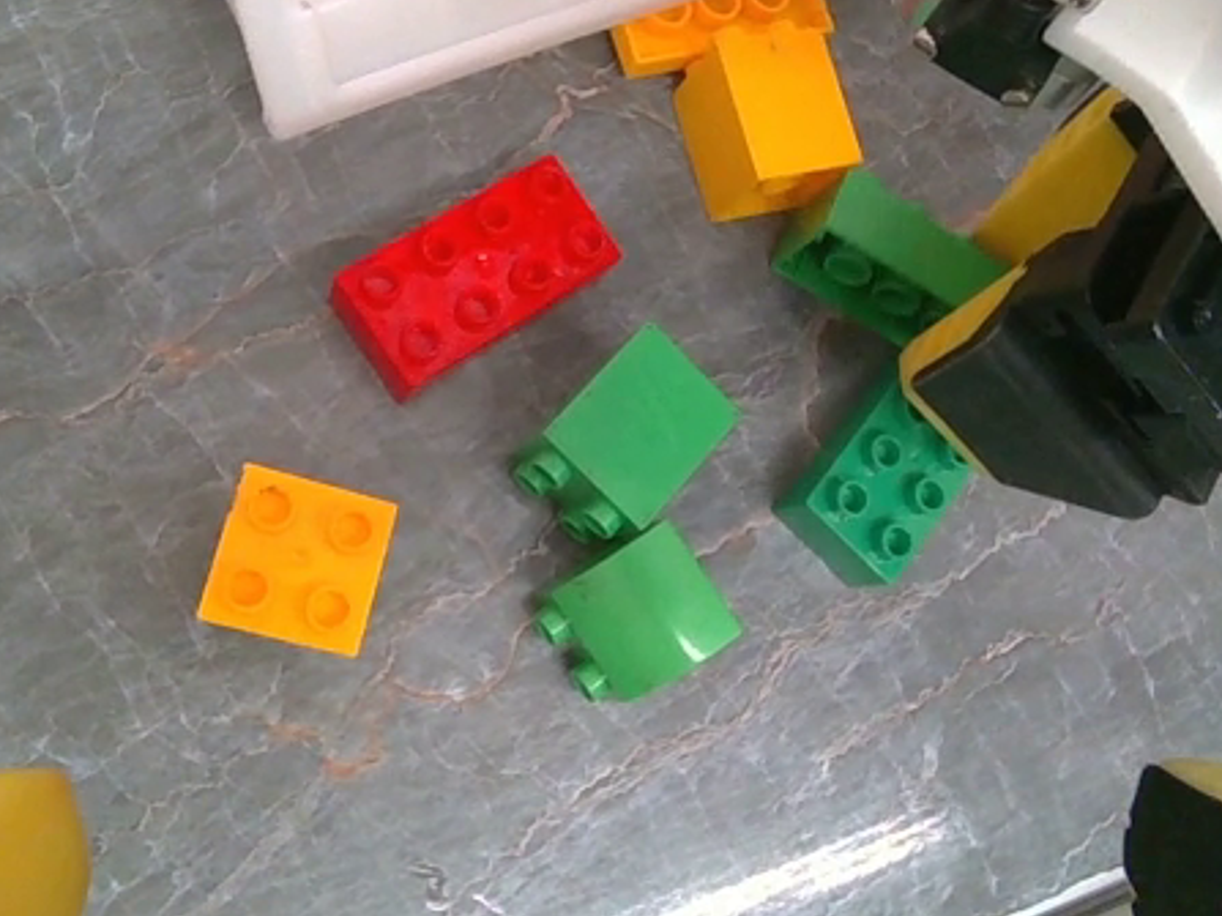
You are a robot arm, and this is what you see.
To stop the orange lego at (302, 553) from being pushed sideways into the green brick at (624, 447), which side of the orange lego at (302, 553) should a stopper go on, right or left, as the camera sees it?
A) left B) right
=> B
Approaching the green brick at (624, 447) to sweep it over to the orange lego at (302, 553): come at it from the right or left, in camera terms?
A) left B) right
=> B
